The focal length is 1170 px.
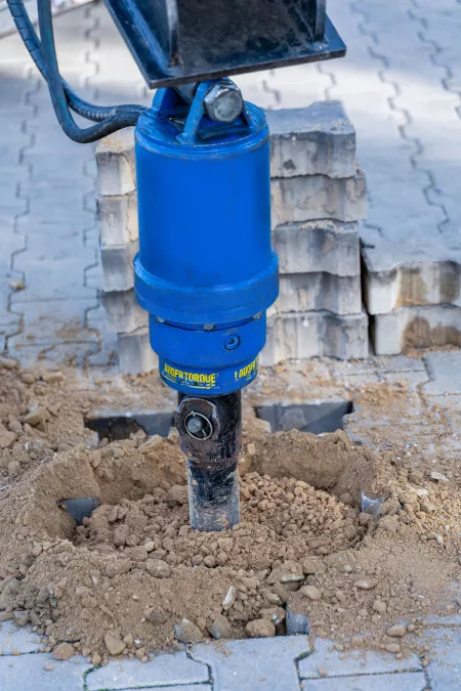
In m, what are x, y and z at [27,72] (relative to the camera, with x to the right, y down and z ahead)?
(-1.48, -1.99, 8.52)

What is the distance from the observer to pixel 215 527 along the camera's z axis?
13.5 feet

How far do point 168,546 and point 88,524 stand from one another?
0.40m

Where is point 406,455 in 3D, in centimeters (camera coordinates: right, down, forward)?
(71, 45, 476)

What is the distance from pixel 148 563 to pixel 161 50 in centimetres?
168

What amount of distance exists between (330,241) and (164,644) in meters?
2.12

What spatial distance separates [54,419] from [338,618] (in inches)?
71.4

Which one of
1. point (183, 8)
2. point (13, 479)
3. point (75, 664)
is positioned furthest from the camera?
point (13, 479)

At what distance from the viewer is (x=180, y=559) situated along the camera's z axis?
3.99m

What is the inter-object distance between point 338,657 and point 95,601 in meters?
0.79

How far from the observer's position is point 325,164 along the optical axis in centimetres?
498

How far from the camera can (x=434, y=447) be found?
482 centimetres

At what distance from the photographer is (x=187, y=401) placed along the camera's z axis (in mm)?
3785

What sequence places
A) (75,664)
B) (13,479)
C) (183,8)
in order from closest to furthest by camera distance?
(183,8) < (75,664) < (13,479)

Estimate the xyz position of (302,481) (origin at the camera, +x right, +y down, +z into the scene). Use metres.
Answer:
(0.28, 0.53, 4.58)

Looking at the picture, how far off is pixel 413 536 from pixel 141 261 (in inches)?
53.8

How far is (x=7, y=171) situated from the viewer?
7207 mm

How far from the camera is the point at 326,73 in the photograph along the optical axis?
8219 mm

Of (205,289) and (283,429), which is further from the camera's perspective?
(283,429)

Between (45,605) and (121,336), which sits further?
(121,336)

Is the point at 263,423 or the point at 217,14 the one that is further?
the point at 263,423

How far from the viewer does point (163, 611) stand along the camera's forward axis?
3.73 metres

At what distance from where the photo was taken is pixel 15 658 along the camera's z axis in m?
3.65
